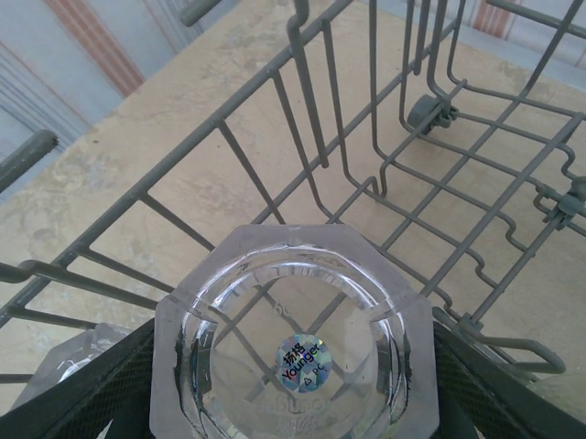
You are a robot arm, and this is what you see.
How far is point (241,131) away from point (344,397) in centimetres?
Just about 29.6 cm.
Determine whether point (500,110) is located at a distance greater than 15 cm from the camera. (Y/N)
Y
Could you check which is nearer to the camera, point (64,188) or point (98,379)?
Point (98,379) is nearer the lens.
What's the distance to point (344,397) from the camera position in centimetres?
Depth: 8.1 cm.
